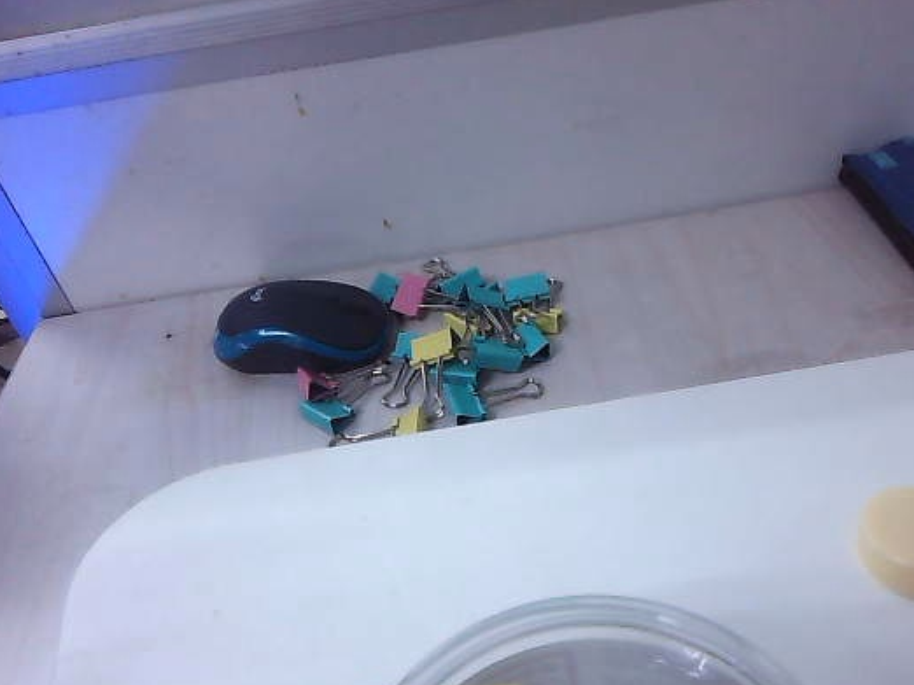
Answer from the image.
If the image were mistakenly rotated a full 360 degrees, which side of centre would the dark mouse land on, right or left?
left
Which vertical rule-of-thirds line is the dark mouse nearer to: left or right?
left
